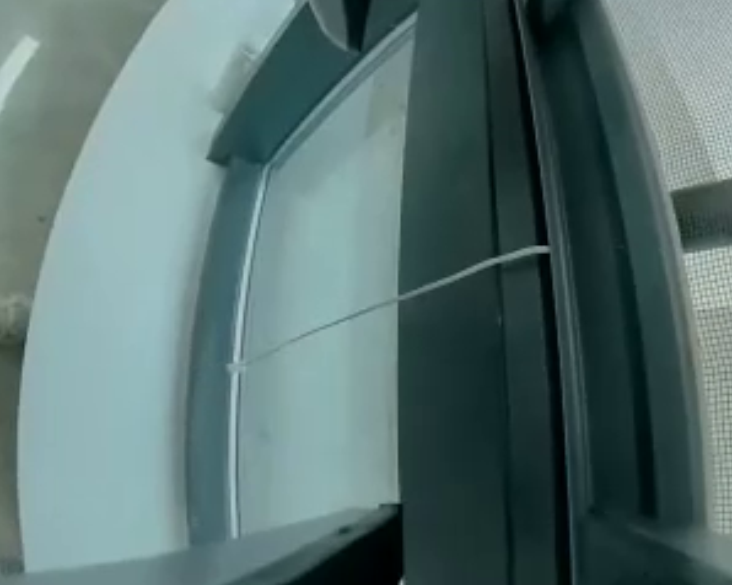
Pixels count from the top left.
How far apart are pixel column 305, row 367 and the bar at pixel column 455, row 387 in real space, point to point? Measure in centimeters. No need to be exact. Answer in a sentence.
I get 42 centimeters.
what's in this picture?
A tilted, distorted close-up of dark frame pieces with a thin pale string or wire running across them, a pale panel behind and a mesh-like surface on the right.
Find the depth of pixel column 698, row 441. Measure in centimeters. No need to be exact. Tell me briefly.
Around 7 centimeters.
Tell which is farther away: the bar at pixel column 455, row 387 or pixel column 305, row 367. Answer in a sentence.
Pixel column 305, row 367 is further away.
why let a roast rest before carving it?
Resting helps the meat hold on to its juices, so less runs out when you slice it.
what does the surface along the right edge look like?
pale, fine mesh or grid
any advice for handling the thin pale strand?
Grip it lightly and pull slowly, since it could snag or snap.
